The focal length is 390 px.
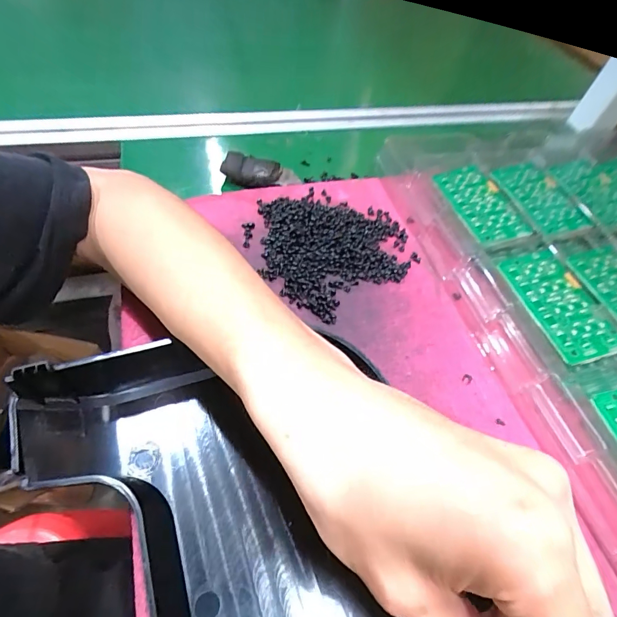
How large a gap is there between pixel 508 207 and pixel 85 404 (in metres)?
0.349

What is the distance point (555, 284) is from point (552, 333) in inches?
1.70

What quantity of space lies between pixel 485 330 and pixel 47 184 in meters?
0.298

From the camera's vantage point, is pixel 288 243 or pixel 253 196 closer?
pixel 288 243

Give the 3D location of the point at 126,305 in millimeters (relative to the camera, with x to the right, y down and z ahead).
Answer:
(-126, -2, 273)

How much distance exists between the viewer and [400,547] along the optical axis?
0.385ft

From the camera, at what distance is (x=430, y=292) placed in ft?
1.036

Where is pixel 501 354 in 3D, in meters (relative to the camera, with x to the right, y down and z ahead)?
(0.133, 0.032, 0.273)

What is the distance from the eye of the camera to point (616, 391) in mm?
258

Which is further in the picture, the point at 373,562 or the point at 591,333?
the point at 591,333

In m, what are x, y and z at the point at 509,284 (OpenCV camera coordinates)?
(0.152, -0.018, 0.300)

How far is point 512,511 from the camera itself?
0.104 m

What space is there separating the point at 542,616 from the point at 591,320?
0.793ft

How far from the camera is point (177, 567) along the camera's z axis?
0.638ft

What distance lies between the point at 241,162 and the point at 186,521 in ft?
0.949

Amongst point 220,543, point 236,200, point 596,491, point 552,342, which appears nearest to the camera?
point 220,543

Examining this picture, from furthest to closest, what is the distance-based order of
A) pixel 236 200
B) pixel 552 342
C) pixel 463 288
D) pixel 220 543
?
pixel 236 200, pixel 463 288, pixel 552 342, pixel 220 543

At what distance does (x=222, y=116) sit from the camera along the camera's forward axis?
428 millimetres

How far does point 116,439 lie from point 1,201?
14.2cm

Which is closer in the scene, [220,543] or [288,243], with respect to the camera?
[220,543]

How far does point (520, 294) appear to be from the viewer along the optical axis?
29.6 centimetres

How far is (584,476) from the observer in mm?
238

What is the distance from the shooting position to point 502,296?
295 millimetres
